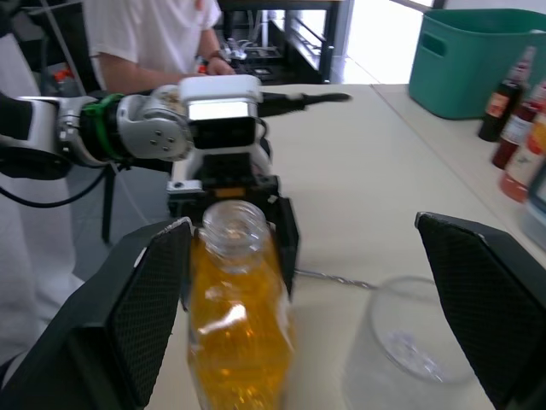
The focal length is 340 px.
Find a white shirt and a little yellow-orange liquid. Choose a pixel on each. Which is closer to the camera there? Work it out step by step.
White shirt: pixel (154, 34), depth ≈ 85.6 cm
Little yellow-orange liquid: pixel (241, 330), depth ≈ 14.6 cm
Depths: 14.6 < 85.6
Closer to the camera: little yellow-orange liquid
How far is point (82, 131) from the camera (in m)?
0.29
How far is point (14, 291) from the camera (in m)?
0.61
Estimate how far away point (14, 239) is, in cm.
58.0
